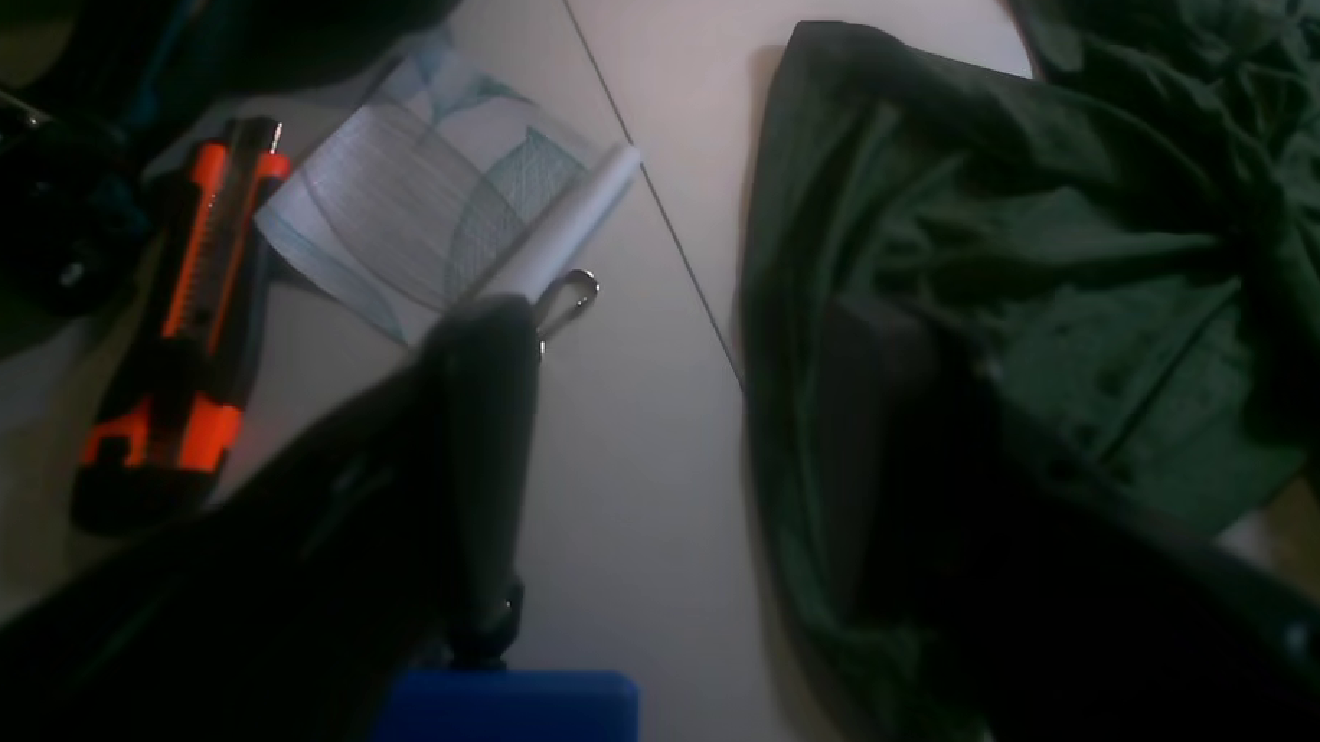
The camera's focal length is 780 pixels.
Tell me the actual length of the orange utility knife.
a) 0.269 metres b) 0.158 metres
Answer: b
Need depth of the orange utility knife from the camera.
a) 0.539 metres b) 0.252 metres c) 2.465 metres d) 1.153 metres
Answer: b
